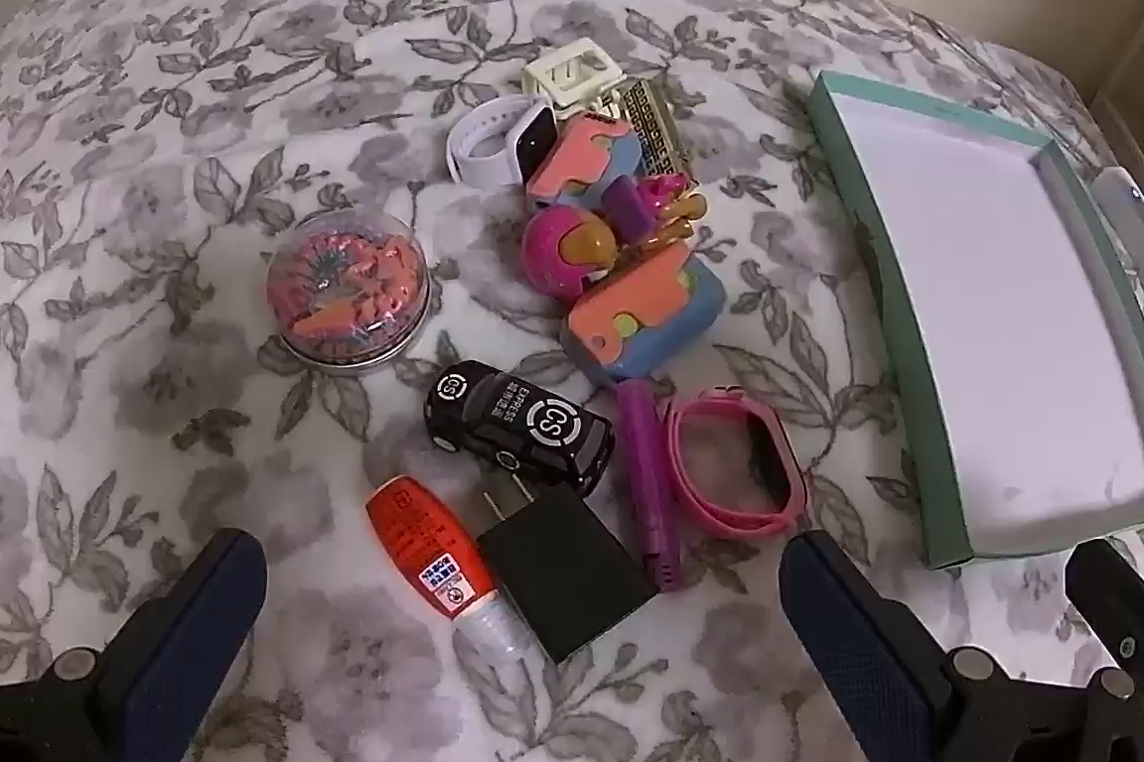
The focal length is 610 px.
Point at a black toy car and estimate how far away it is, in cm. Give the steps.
Location: (480, 411)
Edges: (429, 392), (607, 463)
Span in pixels = √((607 − 429)² + (463 − 392)²) = 192 px
True span ≈ 7.2 cm
Depth = focal length × true span / span in pixels = 610 × 7.2 / 192 = 22.9 cm
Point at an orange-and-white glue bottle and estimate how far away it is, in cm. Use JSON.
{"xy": [419, 531], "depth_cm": 20.2}
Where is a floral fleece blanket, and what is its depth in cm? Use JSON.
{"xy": [38, 379], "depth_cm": 24.8}
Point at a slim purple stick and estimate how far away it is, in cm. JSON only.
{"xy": [634, 397], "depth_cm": 22.9}
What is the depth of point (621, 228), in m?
0.25
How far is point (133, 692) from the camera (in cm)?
6.0
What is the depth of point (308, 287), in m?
0.24
